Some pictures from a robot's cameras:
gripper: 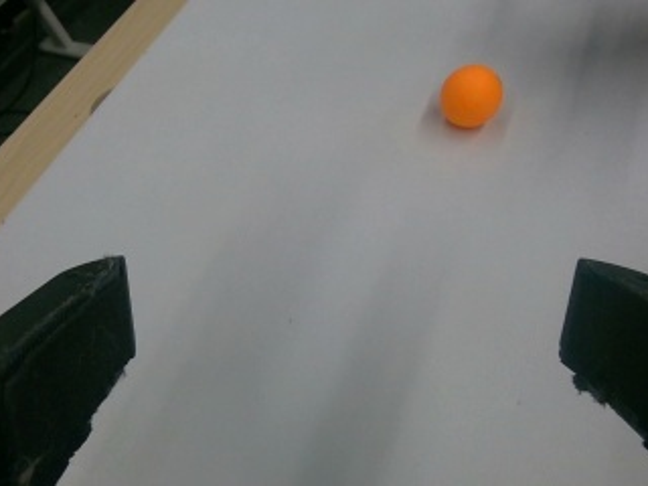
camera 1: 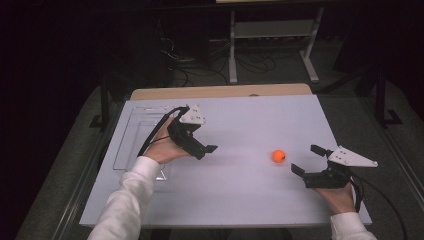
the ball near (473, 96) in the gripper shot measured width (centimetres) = 4
